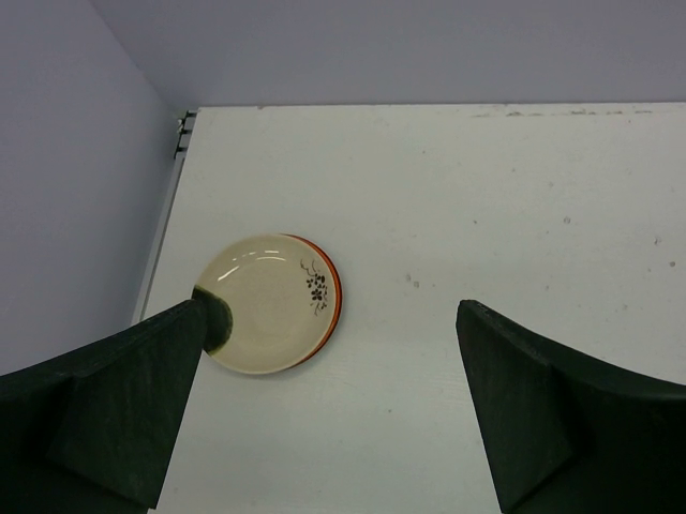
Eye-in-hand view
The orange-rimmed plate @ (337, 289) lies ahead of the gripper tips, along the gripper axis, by 17.1 cm.
